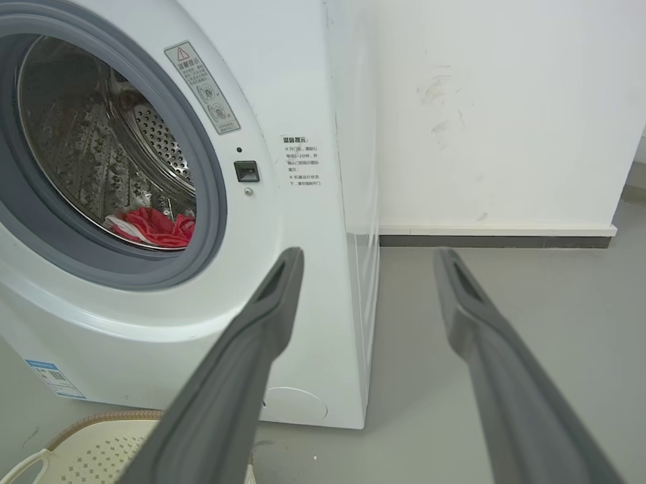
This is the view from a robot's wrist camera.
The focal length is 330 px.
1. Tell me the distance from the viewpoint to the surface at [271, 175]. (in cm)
about 33.8 cm
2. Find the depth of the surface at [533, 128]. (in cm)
about 76.0 cm
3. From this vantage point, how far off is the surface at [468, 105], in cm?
about 76.7 cm
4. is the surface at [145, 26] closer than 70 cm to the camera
yes
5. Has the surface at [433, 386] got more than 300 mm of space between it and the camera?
yes
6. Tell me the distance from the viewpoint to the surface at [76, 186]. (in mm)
about 643 mm
